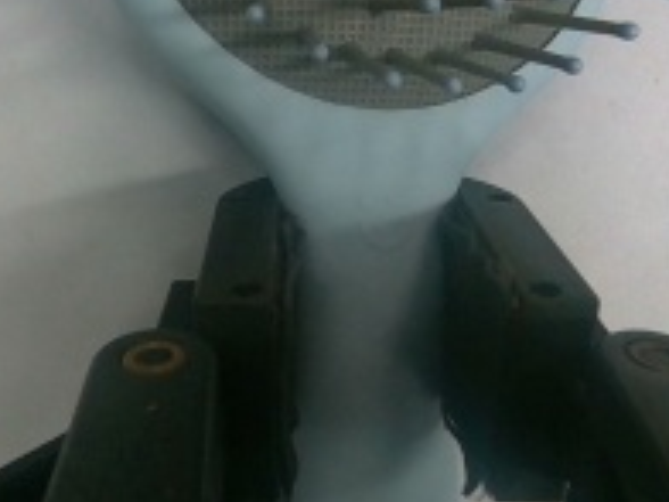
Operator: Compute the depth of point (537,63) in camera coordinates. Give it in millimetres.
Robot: 84mm.
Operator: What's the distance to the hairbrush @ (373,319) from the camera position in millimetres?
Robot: 88mm, roughly.
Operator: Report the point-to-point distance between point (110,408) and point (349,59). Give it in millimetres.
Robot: Approximately 45mm.
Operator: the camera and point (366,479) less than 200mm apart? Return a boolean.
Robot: true
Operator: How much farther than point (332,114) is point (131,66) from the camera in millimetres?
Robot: 21mm behind.
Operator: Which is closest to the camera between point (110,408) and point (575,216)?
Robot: Point (110,408), it seems.
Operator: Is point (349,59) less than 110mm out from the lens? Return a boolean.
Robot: true
